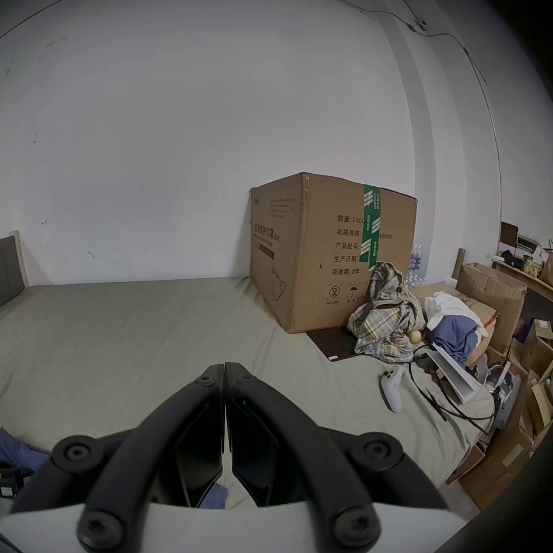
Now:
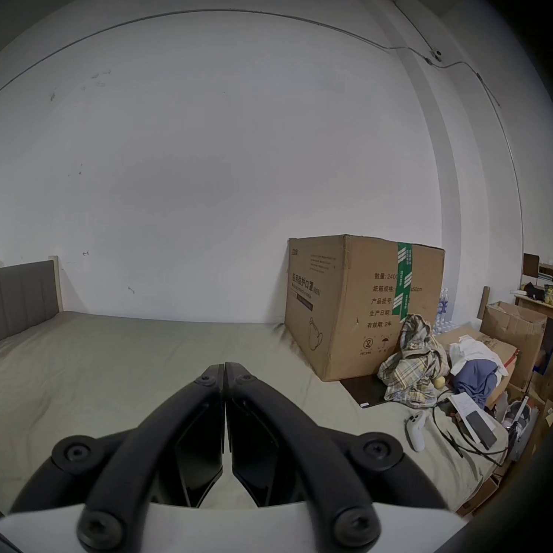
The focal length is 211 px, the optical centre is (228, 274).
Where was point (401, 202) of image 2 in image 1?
[371, 155]
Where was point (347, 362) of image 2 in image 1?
[312, 312]
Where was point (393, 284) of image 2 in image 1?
[359, 228]
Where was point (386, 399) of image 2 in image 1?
[357, 353]
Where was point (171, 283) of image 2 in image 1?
[131, 242]
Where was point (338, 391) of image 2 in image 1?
[305, 345]
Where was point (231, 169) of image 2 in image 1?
[188, 119]
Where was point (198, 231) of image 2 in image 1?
[154, 185]
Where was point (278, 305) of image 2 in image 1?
[242, 257]
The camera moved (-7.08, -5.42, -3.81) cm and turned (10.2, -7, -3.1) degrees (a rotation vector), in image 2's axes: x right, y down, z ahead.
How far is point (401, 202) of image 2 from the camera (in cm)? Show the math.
Same point in image 1: (371, 155)
Lens distortion: too large to triangulate
Estimated depth ≈ 112.3 cm
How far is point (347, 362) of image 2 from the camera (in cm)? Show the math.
Same point in image 1: (312, 312)
Lens distortion: too large to triangulate
Estimated depth ≈ 61.8 cm
